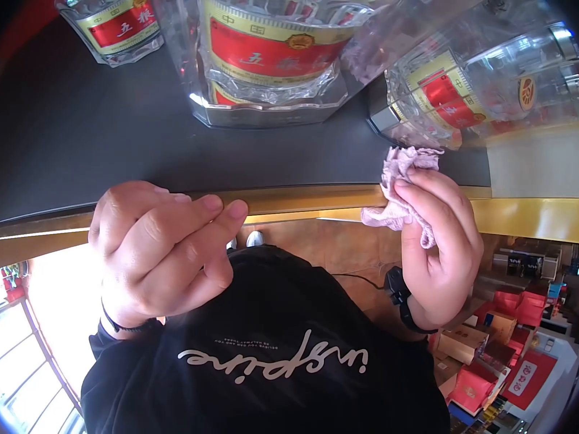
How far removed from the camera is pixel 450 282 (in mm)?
143

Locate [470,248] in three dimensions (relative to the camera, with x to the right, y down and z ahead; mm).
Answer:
(145, 25, 133)

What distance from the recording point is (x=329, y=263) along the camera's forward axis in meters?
1.618

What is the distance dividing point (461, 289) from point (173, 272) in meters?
0.223

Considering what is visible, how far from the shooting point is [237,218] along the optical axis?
14.0 cm

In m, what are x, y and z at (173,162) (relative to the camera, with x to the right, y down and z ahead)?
(-0.080, -0.038, 0.136)

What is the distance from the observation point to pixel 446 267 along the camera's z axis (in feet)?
0.467

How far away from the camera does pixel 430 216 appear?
145mm

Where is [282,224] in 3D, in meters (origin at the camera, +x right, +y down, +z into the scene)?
(-0.045, 0.052, 1.496)

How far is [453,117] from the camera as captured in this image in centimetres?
12.4

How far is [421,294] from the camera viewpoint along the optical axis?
17.7 cm

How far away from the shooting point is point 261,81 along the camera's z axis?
0.103m

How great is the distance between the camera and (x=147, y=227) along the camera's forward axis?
0.088 meters
